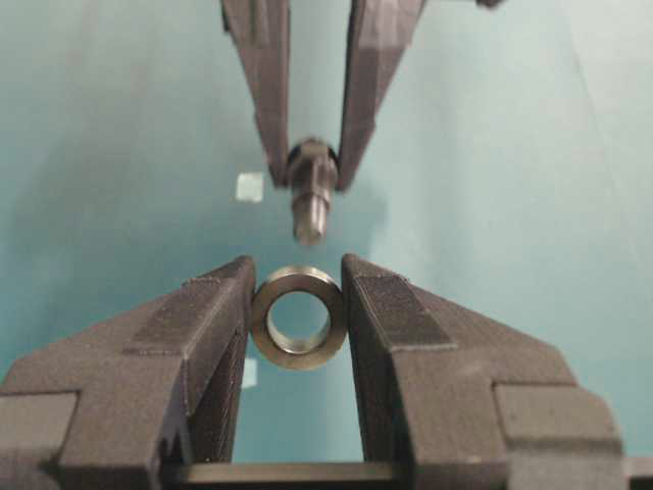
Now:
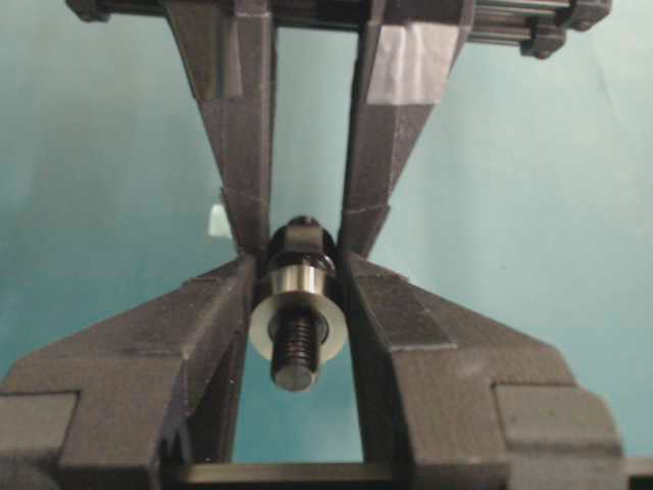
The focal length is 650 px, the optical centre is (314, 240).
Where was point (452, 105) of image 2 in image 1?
[441, 82]
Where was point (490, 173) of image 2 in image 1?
[474, 137]
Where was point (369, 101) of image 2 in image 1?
[360, 46]
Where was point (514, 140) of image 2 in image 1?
[496, 110]
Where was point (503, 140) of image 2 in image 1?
[486, 110]
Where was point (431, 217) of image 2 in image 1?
[423, 174]
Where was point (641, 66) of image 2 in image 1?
[610, 49]
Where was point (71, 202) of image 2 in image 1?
[117, 165]
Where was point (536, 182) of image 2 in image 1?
[514, 144]
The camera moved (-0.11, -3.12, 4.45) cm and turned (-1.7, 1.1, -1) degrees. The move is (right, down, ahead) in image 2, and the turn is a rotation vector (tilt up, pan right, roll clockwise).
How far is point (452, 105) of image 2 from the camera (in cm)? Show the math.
In image 1: (441, 82)
Lens distortion: small
With the camera's turn undone = (441, 82) rotated by (1.7, -1.1, 1) degrees = (432, 64)
Shift in y = 64 − 105 = -41 px
Pixels from centre = 64 − 240 = -176 px
Depth = (focal length × move down − pixels from centre × move ahead) / shift = (650 × (-3.12) − (-176) × 4.45) / (-41) = (-2028 − (-783.2)) / (-41) = -1244.8 / (-41) = 30.4 cm
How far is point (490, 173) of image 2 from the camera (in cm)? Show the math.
In image 1: (474, 137)
Lens distortion: small
With the camera's turn undone = (474, 137) rotated by (1.7, -1.1, 1) degrees = (464, 120)
Shift in y = 120 − 173 = -53 px
Pixels from centre = 120 − 240 = -120 px
Depth = (focal length × move down − pixels from centre × move ahead) / shift = (650 × (-3.12) − (-120) × 4.45) / (-53) = (-2028 − (-534)) / (-53) = -1494 / (-53) = 28.2 cm
